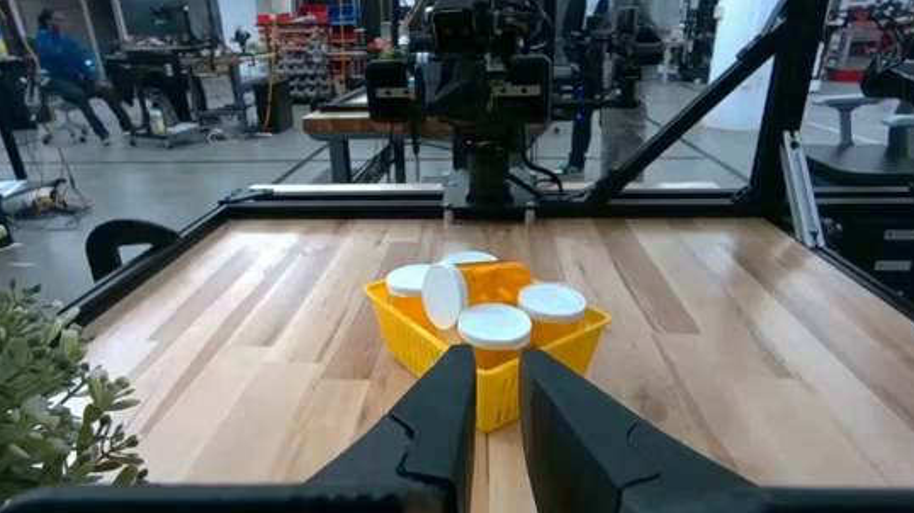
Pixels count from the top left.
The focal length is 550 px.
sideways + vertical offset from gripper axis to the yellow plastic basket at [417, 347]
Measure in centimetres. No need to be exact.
3 centimeters left, then 11 centimeters down.
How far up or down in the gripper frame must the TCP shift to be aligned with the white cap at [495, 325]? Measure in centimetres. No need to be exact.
8 centimeters down.
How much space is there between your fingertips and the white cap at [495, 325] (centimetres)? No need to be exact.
23 centimeters.
